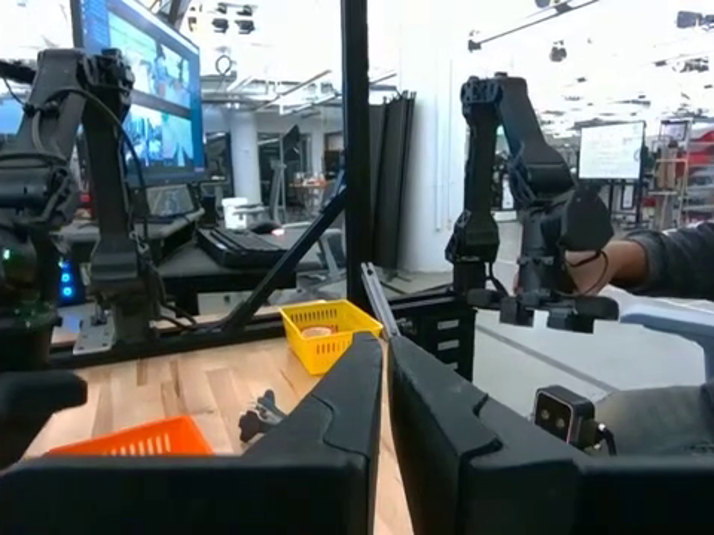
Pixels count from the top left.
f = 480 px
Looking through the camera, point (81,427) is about nineteen inches away.
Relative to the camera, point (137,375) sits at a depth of twenty-five inches.
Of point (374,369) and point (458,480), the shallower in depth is point (458,480).
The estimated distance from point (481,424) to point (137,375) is twenty-five inches.
